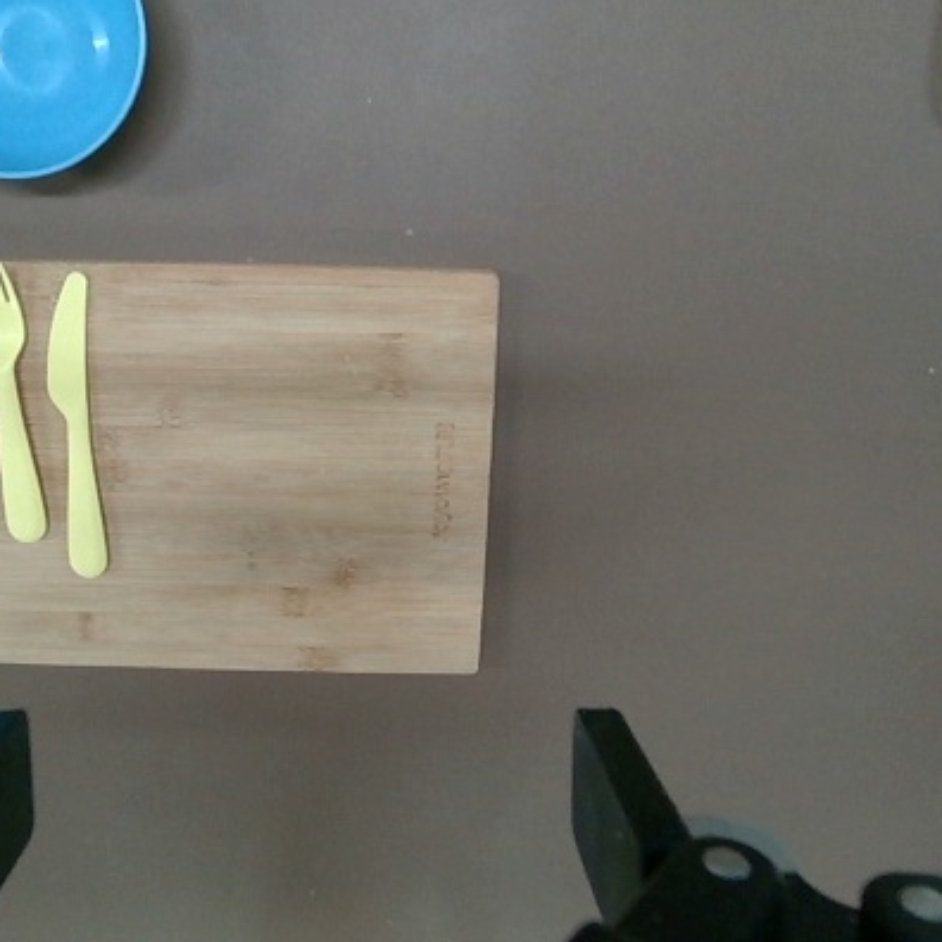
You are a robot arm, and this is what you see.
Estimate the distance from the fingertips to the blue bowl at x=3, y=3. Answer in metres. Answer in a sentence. The blue bowl at x=3, y=3 sits 0.43 m from the gripper's fingertips.
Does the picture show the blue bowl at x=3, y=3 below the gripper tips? No.
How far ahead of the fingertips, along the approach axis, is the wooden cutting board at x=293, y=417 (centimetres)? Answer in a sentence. The along-axis distance from the fingertips to the wooden cutting board at x=293, y=417 works out to 35 cm.
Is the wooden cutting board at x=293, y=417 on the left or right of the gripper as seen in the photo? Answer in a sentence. With the gripper as reference, the wooden cutting board at x=293, y=417 sits to the left.
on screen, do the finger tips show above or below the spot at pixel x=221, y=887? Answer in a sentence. In the picture, the finger tips are above the spot at pixel x=221, y=887.
